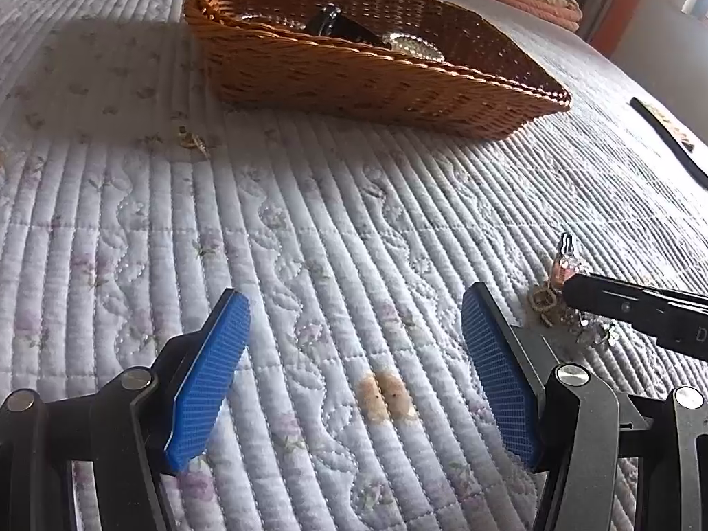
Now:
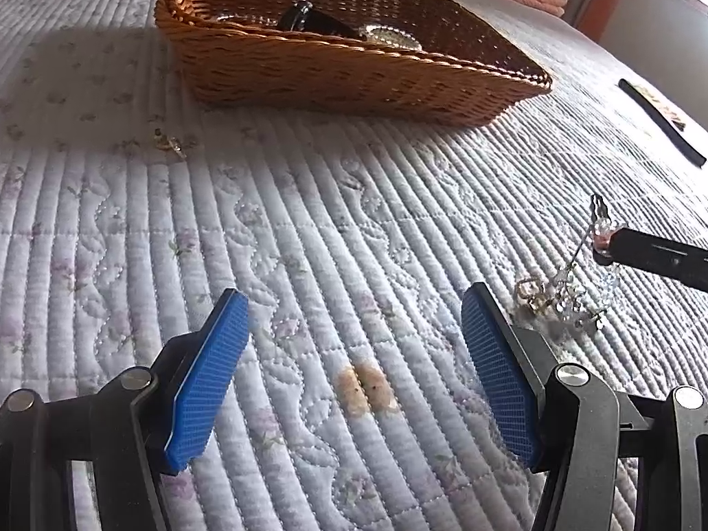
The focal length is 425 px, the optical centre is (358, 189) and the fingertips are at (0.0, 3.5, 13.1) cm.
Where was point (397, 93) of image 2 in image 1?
[420, 103]
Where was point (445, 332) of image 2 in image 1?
[462, 342]
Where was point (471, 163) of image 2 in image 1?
[489, 176]
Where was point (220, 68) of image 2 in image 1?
[248, 69]
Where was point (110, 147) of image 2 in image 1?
[133, 142]
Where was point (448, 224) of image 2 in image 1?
[467, 236]
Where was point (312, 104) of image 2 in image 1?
[337, 110]
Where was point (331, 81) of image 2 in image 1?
[358, 88]
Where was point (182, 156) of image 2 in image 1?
[207, 155]
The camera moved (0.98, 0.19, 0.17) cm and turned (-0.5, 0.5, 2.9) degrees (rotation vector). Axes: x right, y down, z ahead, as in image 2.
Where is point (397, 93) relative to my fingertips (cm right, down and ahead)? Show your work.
Match in image 1: (420, 103)
Lens distortion: small
With the camera's turn undone = (420, 103) rotated by (0.5, -0.5, -2.9) degrees = (412, 96)
Parallax in x = 412 - 397 = 15 px
Pixels from centre = 412 - 358 = 54 px
Depth = (focal length × move right - pixels from centre × move ahead) / parallax = (425 × 0.98 - 54 × 0.17) / 15 = (416.5 - 9.18) / 15 = 407.32 / 15 = 27.2 cm
Right of the camera = (x - centre x) × depth / focal length = (397 - 358) × 27.2 / 425 = 2.5 cm
Down from the camera = (y - centre y) × depth / focal length = (93 - 189) × 27.2 / 425 = -6.1 cm
From the fingertips = (right, down, depth) - fingertips = (2.5, -6.1, 27.2) - (0.0, 3.5, 13.1) = (2.5, -9.6, 14.1) cm
Between the fingers? no
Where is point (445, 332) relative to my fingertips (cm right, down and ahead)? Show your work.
Match in image 1: (462, 342)
Lens distortion: too large to triangulate
Depth ≈ 17.1 cm
Right of the camera ≈ 3.7 cm
Down from the camera ≈ 6.1 cm
From the fingertips = (right, down, depth) - fingertips = (3.7, 6.1, 17.1) - (0.0, 3.5, 13.1) = (3.7, 2.6, 4.0) cm
Between the fingers? no
